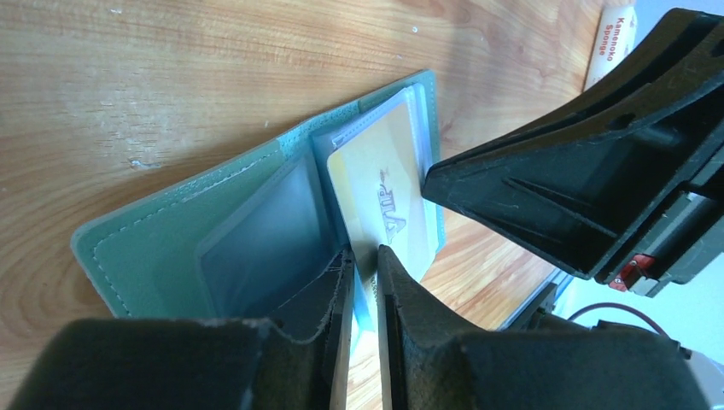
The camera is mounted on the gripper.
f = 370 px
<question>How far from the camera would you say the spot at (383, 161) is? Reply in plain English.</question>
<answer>14.8 centimetres, roughly.</answer>
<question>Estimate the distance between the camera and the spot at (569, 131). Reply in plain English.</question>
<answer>It's 13.9 centimetres away.</answer>
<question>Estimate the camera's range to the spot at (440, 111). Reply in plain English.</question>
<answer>About 19.9 centimetres from the camera.</answer>
